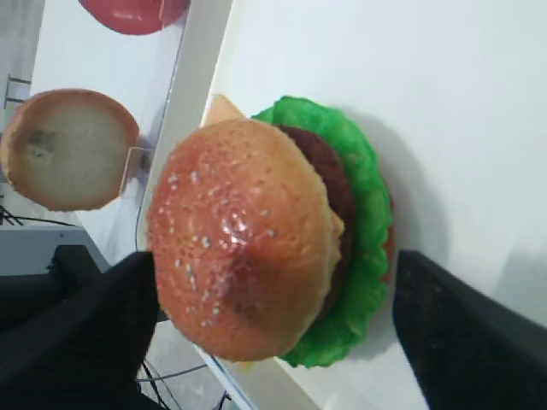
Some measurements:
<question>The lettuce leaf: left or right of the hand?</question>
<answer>right</answer>
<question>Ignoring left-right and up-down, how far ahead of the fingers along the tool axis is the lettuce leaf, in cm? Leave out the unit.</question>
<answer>3.4</answer>
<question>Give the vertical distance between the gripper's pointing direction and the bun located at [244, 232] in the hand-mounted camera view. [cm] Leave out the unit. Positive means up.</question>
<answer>+0.7</answer>
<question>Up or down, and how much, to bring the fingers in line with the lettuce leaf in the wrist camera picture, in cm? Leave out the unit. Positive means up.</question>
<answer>-5.4</answer>
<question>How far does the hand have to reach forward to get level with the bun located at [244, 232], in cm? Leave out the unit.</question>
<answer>1.6</answer>
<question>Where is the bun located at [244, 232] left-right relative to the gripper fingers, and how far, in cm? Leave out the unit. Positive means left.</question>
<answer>+1.0</answer>
